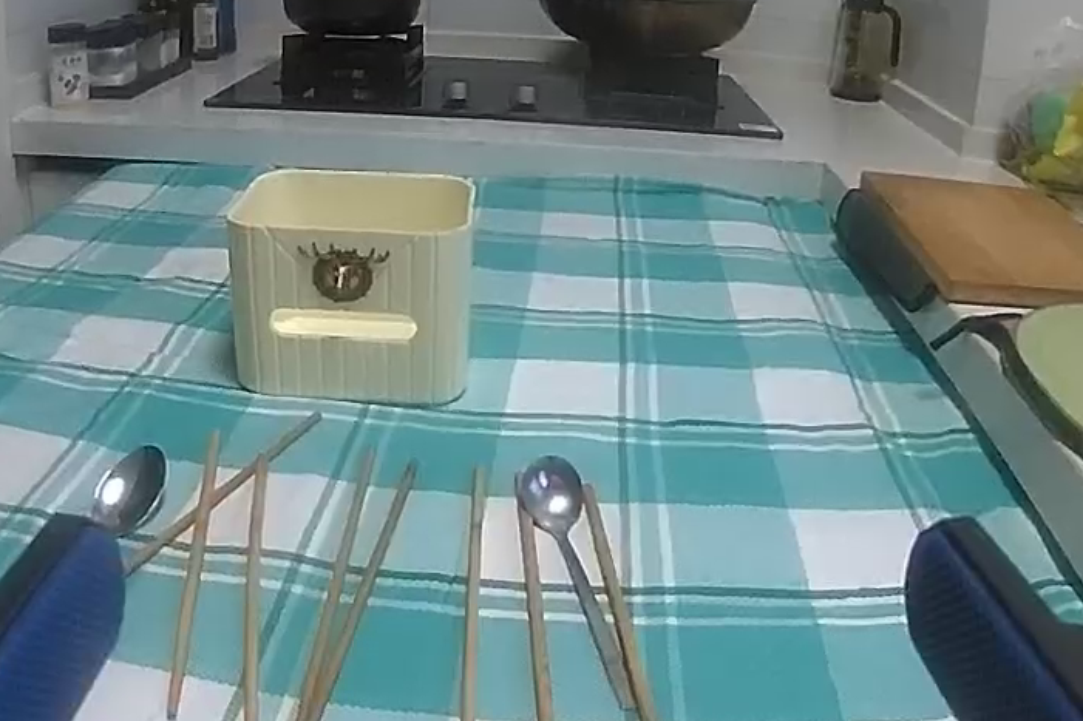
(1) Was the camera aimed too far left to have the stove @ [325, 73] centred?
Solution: no
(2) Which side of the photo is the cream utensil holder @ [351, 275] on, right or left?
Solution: left
